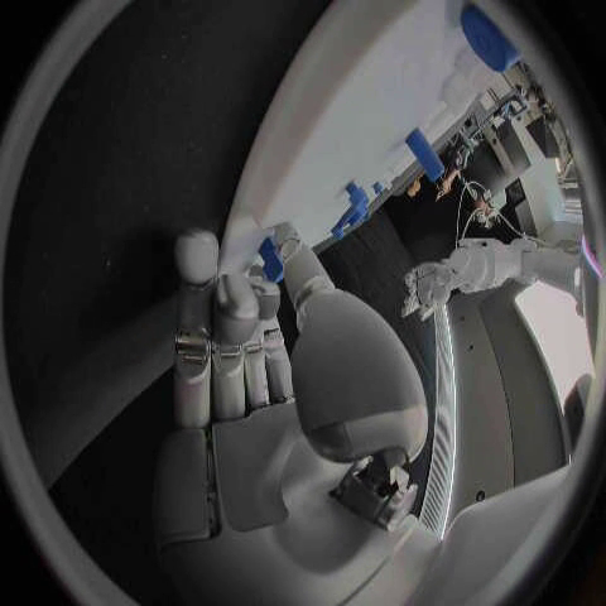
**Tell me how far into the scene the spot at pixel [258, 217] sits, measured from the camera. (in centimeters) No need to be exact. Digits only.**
8

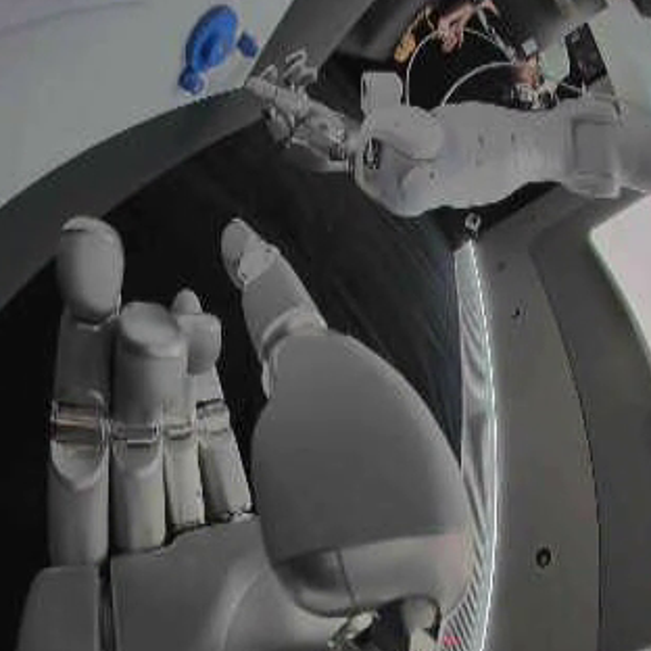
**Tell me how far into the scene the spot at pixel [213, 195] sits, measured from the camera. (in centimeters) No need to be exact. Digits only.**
81

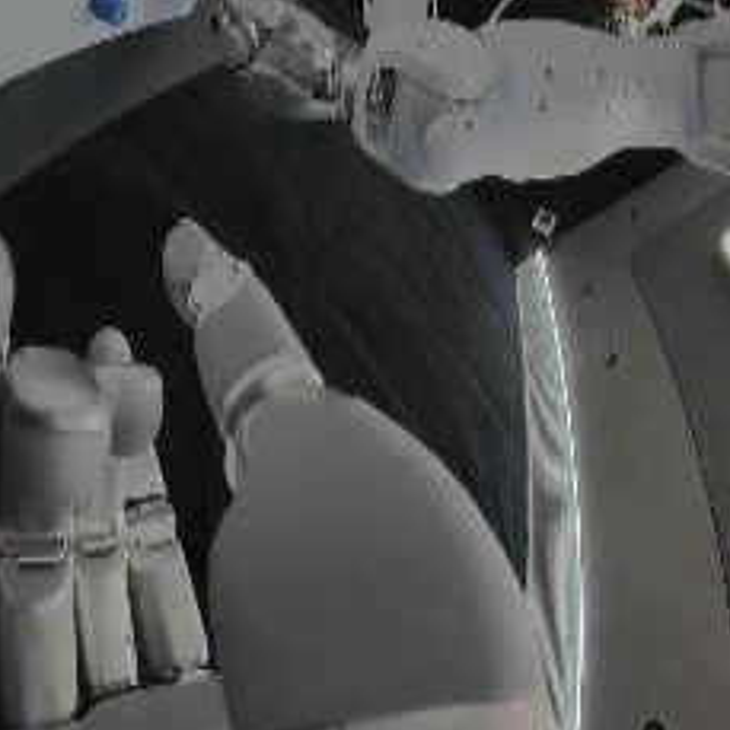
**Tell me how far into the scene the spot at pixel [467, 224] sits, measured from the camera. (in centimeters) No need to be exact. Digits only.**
236

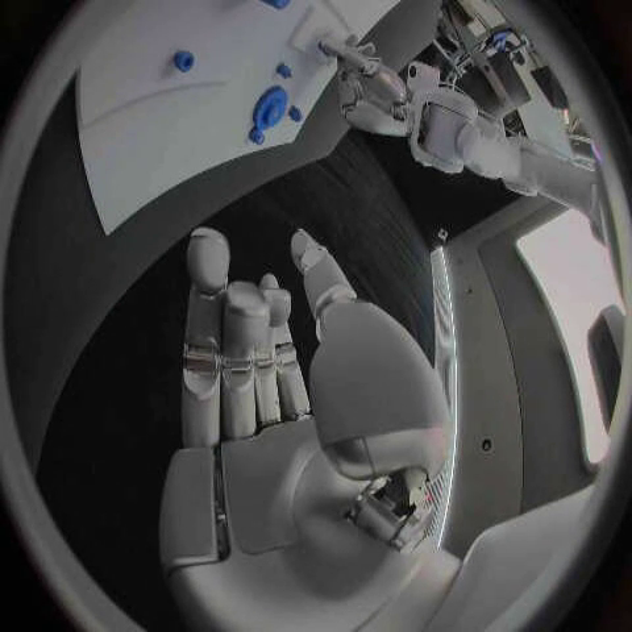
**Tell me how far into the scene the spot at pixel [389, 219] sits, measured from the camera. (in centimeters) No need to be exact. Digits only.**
165

